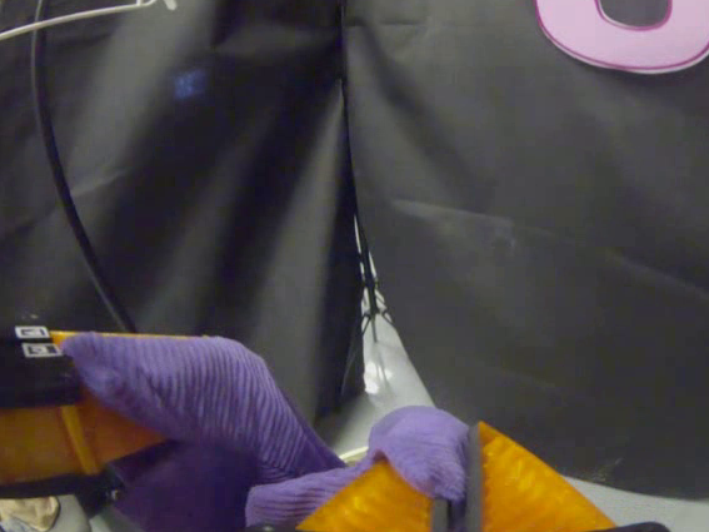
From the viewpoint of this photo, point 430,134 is 0.586 m away.
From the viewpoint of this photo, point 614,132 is 0.387 m away.
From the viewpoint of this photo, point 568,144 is 0.440 m away.
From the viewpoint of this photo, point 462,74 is 0.508 m away.
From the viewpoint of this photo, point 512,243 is 0.559 m away.
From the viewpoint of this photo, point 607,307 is 0.485 m away.
